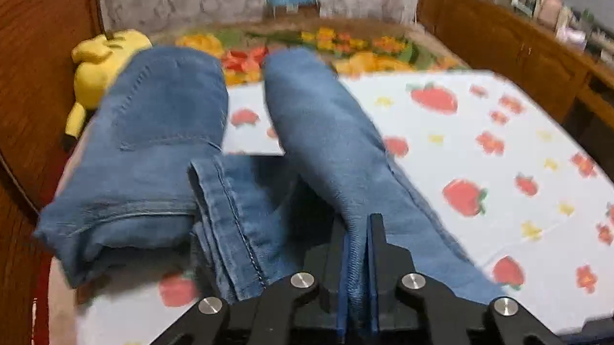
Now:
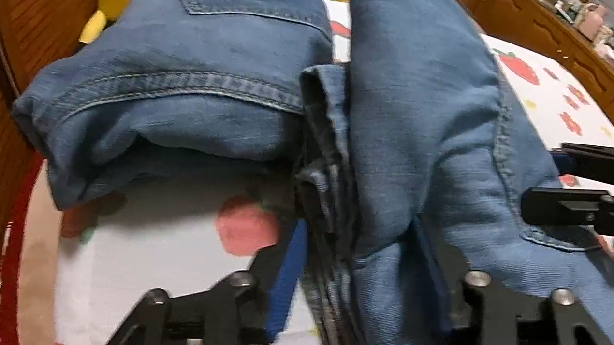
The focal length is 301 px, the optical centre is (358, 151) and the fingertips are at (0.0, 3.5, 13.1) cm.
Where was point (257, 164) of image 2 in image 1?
[170, 248]
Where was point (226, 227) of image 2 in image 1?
[165, 291]
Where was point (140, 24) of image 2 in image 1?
[93, 163]
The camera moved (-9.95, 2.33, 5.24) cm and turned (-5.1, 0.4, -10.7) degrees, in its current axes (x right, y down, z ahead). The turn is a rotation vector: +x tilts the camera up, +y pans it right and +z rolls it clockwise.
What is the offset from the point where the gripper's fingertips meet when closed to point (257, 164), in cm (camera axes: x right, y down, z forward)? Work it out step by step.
In image 1: (170, 248)
Lens distortion: too large to triangulate
Depth by eye ≈ 13.0 cm
Right of the camera ≈ -4.6 cm
Down from the camera ≈ 0.6 cm
From the fingertips = (right, down, depth) - fingertips = (-4.6, 0.6, 13.0) - (0.0, 3.5, 13.1) = (-4.6, -2.9, -0.1) cm
Is that point where the fingertips would close? no
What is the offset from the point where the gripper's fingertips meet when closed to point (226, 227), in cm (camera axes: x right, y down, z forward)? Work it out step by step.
In image 1: (165, 291)
Lens distortion: too large to triangulate
Depth by eye ≈ 12.2 cm
Right of the camera ≈ -5.9 cm
Down from the camera ≈ 3.4 cm
From the fingertips = (right, down, depth) - fingertips = (-5.9, 3.4, 12.2) - (0.0, 3.5, 13.1) = (-5.9, -0.1, -0.9) cm
Is that point where the fingertips would close? no
